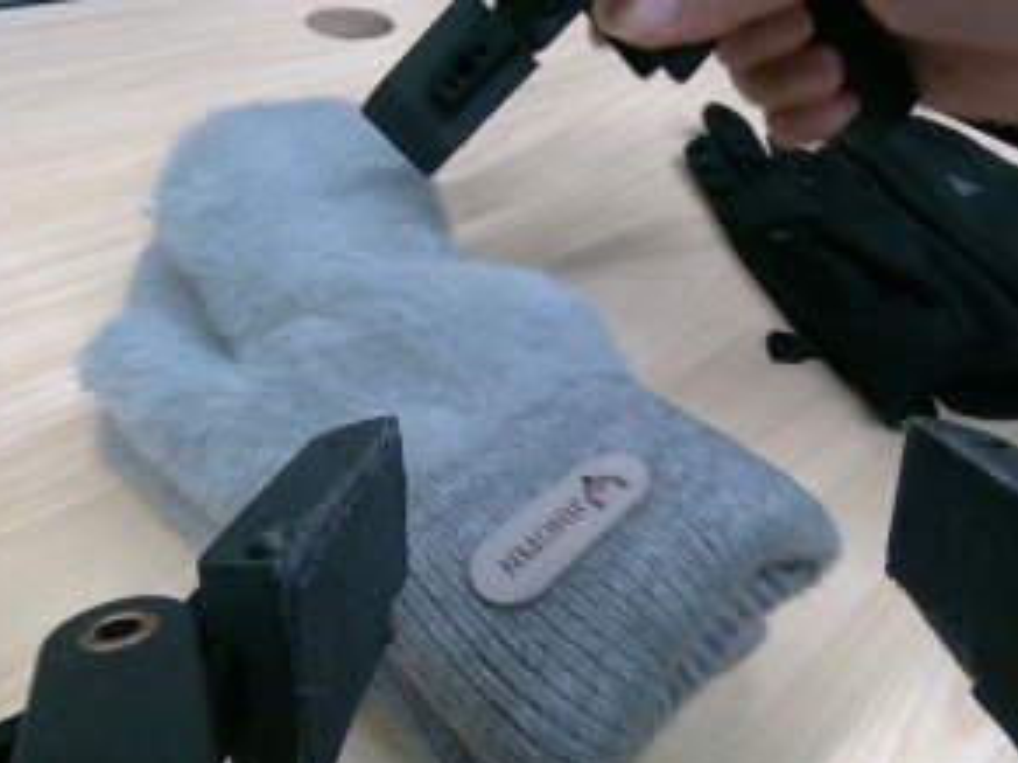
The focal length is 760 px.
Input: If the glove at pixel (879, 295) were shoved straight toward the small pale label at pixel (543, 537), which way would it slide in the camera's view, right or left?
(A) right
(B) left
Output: B
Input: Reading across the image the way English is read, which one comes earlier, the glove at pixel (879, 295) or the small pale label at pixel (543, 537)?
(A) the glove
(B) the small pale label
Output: B
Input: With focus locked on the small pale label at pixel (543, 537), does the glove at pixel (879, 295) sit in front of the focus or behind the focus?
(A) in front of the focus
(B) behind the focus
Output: B
